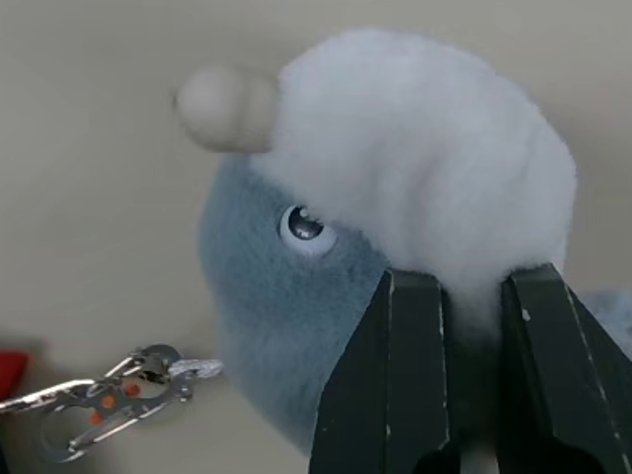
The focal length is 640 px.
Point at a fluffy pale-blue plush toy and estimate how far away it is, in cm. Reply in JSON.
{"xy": [386, 152], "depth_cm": 8.7}
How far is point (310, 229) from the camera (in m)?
0.102
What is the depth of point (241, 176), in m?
0.106
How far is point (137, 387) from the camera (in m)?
0.159
